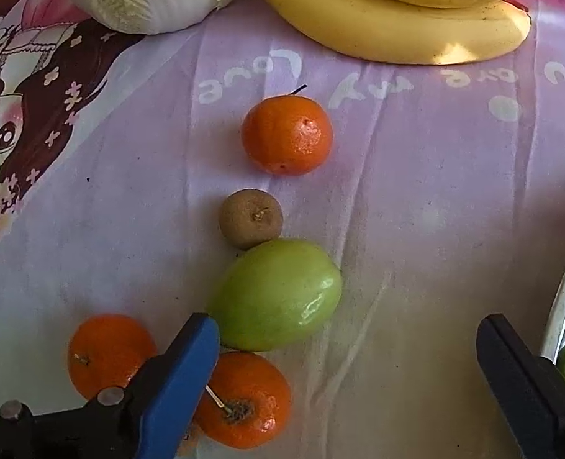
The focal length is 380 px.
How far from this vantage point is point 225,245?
0.531ft

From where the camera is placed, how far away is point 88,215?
173 mm

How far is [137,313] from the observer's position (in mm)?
158

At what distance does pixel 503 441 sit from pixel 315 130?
154 mm

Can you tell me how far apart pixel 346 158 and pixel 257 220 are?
0.053 m

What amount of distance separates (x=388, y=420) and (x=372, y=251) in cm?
7.1

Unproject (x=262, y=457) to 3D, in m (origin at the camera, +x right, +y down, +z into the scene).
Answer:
(-0.012, 0.093, 0.136)

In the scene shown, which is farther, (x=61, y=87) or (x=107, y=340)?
(x=61, y=87)

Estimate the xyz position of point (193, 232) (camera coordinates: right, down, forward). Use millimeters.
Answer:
(-39, 2, 165)

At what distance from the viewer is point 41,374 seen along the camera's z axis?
15.4cm

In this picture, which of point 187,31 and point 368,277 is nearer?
point 368,277

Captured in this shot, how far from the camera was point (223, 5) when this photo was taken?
7.76 inches

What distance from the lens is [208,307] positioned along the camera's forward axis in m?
0.138

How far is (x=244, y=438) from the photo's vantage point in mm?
119

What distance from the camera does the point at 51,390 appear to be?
15.1 cm

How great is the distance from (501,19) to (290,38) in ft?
0.393

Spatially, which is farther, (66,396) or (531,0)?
(531,0)

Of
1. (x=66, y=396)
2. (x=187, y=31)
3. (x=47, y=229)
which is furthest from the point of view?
(x=187, y=31)

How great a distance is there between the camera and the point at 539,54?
0.177 metres

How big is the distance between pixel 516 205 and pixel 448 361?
0.078 m

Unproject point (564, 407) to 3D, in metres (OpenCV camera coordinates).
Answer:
(0.053, 0.036, 0.053)

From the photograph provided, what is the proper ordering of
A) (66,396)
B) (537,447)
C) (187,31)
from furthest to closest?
(187,31) > (66,396) > (537,447)

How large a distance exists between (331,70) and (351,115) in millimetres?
30
